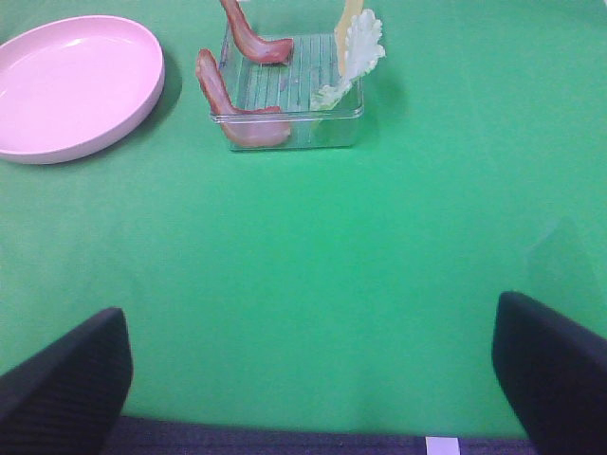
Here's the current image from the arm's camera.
Which lies at the greater depth: the surface at <553, 265> or the surface at <552, 320>? Answer: the surface at <553, 265>
Say whether the surface at <38, 363> sits closer to the lens than the surface at <127, 235> does. Answer: yes
The surface at <266, 206> or the surface at <347, 428>: which one is nearer the camera? Answer: the surface at <347, 428>
What's the distance from my viewpoint to the surface at <587, 341>? Roughly is fine. Answer: 91 mm
How far apart, point to point, are the surface at <38, 363> and the surface at <127, 235>? Roughly is fine. Answer: 325 mm
Any idea how far the surface at <266, 206> is from the surface at <347, 428>? Roughly is fine. Answer: 185 mm
